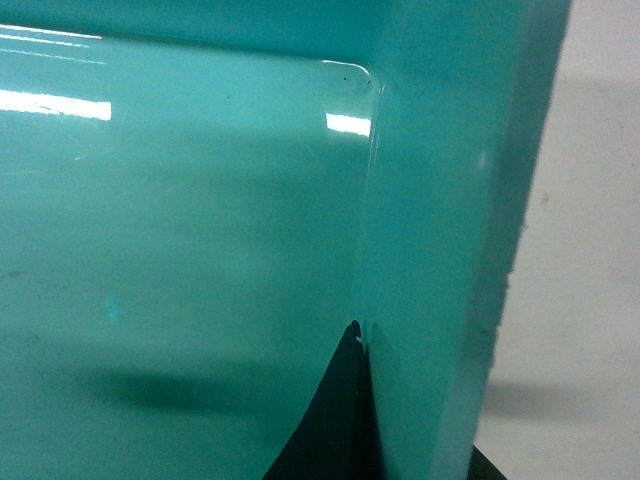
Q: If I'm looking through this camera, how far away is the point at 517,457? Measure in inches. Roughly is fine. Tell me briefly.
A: 6 inches, roughly.
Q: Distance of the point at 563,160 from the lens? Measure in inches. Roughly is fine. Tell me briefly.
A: 5 inches, roughly.
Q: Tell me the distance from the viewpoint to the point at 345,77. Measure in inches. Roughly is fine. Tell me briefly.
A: 5 inches, roughly.
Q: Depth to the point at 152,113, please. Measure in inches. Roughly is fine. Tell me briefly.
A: Its depth is about 5 inches.
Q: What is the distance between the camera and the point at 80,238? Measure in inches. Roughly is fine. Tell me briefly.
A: 6 inches.
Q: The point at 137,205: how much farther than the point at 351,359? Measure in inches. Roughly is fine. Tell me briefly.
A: It's 2 inches farther away.
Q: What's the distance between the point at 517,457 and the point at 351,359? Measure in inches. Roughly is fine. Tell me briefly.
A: That's roughly 4 inches.
